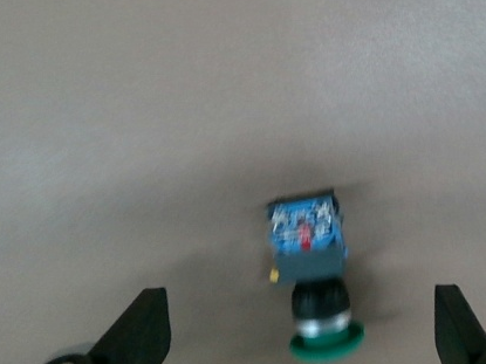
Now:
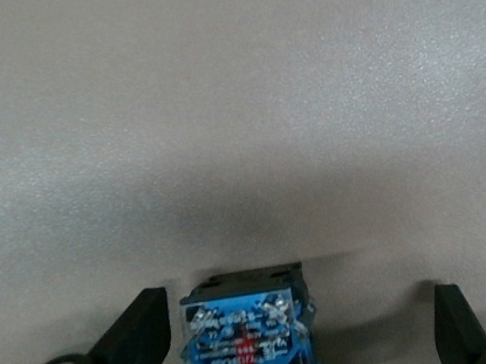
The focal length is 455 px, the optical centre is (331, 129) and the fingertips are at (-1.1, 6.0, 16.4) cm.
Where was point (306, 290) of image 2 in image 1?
[338, 204]
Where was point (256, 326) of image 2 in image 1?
[311, 221]
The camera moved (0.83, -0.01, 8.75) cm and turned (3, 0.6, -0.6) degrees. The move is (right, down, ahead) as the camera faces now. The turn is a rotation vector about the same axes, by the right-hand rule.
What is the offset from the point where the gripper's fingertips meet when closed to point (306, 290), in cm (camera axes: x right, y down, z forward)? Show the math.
Match in image 1: (338, 204)
Lens distortion: small
With the camera's turn undone = (338, 204) rotated by (-3, -0.6, 0.6) degrees = (332, 229)
Shift in y = 229 - 290 = -61 px
Pixels from centre = 229 - 129 = 100 px
Depth = (focal length × move down - pixels from centre × move ahead) / shift = (455 × (-0.01) - 100 × 8.75) / (-61) = (-4.55 - 875) / (-61) = -879.55 / (-61) = 14.4 cm
Right of the camera = (x - centre x) × depth / focal length = (306 - 331) × 14.4 / 455 = -0.8 cm
Down from the camera = (y - centre y) × depth / focal length = (290 - 129) × 14.4 / 455 = 5.1 cm
Offset = (right, down, depth) - fingertips = (-0.8, 5.1, 14.4) - (-1.1, 6.0, 16.4) = (0.3, -0.9, -2.0) cm
If I closed now, would that point be between the fingertips? maybe
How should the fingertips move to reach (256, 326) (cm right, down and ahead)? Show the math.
Match in image 1: (311, 221)
Lens distortion: small
With the camera's turn undone = (311, 221) rotated by (-3, -0.6, 0.6) degrees = (305, 246)
Shift in y = 246 - 326 = -80 px
Pixels from centre = 246 - 129 = 117 px
Depth = (focal length × move down - pixels from centre × move ahead) / shift = (455 × (-0.01) - 117 × 8.75) / (-80) = (-4.55 - 1023.75) / (-80) = -1028.3 / (-80) = 12.9 cm
Right of the camera = (x - centre x) × depth / focal length = (256 - 331) × 12.9 / 455 = -2.1 cm
Down from the camera = (y - centre y) × depth / focal length = (326 - 129) × 12.9 / 455 = 5.6 cm
Offset = (right, down, depth) - fingertips = (-2.1, 5.6, 12.9) - (-1.1, 6.0, 16.4) = (-1.0, -0.4, -3.5) cm
If I closed now, would that point be between the fingertips? maybe
